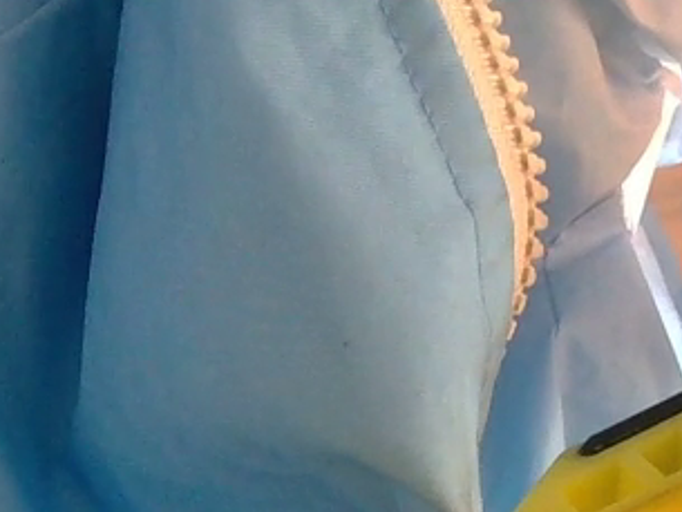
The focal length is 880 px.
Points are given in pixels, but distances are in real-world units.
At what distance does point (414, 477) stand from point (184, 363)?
37 mm

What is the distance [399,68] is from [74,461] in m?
0.102

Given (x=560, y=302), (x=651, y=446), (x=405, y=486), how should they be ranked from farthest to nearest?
(x=560, y=302)
(x=651, y=446)
(x=405, y=486)

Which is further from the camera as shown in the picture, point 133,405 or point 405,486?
point 133,405

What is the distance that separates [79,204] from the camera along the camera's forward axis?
0.568 ft

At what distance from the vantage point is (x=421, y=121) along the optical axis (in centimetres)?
9.6

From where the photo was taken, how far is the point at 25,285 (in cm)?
16.5

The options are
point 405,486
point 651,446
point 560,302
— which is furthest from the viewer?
point 560,302

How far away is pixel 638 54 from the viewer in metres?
0.380

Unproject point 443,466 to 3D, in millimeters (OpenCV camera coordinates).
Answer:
(10, 21, 87)

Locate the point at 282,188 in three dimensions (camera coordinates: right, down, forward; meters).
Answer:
(-0.006, -0.007, 0.098)

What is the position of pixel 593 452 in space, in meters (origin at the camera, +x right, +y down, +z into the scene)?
(0.038, 0.030, 0.129)

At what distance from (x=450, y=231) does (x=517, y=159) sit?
0.037 feet

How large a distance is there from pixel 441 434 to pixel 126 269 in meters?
0.053

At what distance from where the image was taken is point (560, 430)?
1.067 ft

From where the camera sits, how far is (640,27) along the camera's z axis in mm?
374

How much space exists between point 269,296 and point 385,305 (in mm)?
15

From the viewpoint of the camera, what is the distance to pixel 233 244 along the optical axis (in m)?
0.104

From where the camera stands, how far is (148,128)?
0.379 ft

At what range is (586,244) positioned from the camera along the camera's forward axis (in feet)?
1.298

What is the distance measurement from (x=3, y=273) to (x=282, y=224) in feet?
0.272

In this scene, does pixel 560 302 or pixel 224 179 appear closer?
pixel 224 179

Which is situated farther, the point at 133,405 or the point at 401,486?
the point at 133,405
